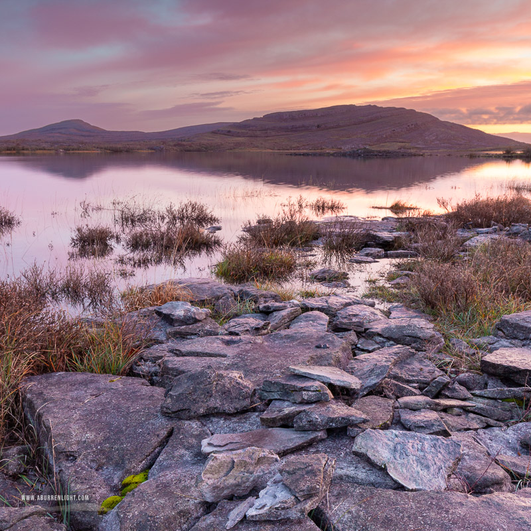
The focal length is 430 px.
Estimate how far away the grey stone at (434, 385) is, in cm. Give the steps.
Opposite edges: (425, 395), (446, 376)
Physical span ≈ 25.5 cm
Span in the image = √((446 - 425)² + (395 - 376)²) = 28 px
Distance from the camera = focal length × physical span / span in the image = 430 × 25.5 / 28 = 391.6 cm
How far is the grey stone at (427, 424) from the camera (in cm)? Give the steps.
Opposite edges: (399, 409), (450, 434)
Physical span ≈ 41.6 cm
Span in the image = √((450 - 399)² + (434 - 409)²) = 57 px
Distance from the camera = focal length × physical span / span in the image = 430 × 41.6 / 57 = 313.8 cm
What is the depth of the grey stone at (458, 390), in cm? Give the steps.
Opposite edges: (440, 392), (472, 397)
Physical span ≈ 29.0 cm
Span in the image = √((472 - 440)² + (397 - 392)²) = 32 px
Distance from the camera = focal length × physical span / span in the image = 430 × 29.0 / 32 = 389.7 cm
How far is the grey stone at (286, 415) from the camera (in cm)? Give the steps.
Opposite edges: (260, 420), (313, 404)
Physical span ≈ 39.0 cm
Span in the image = √((313 - 260)² + (420 - 404)²) = 55 px
Distance from the camera = focal length × physical span / span in the image = 430 × 39.0 / 55 = 304.9 cm
